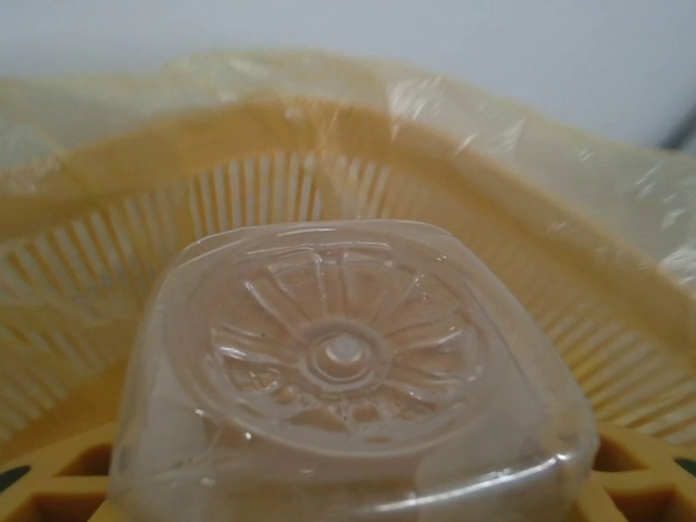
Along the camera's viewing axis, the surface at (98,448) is 6.7 cm out.
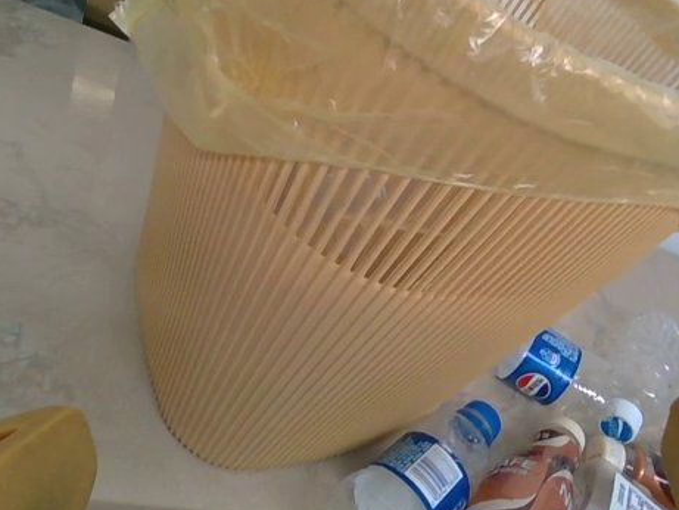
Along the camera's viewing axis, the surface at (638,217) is 20.1 cm out.
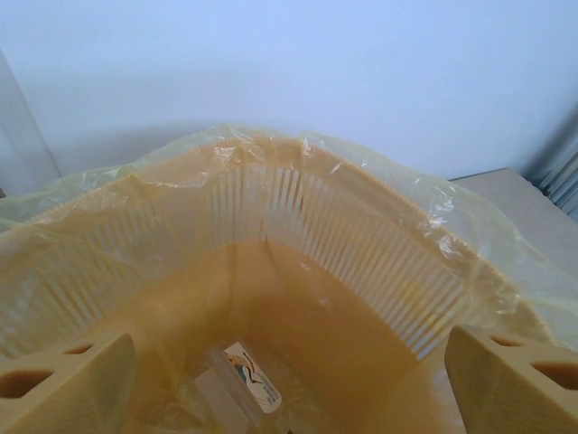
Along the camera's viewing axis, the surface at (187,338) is 34.6 cm out.
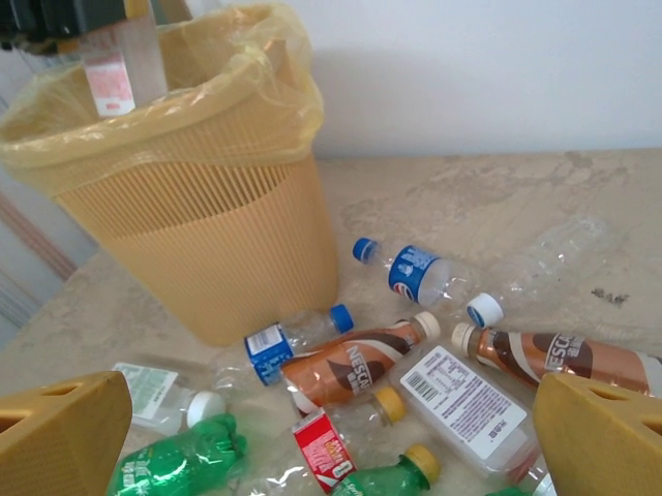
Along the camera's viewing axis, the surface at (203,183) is 32.0 cm out.
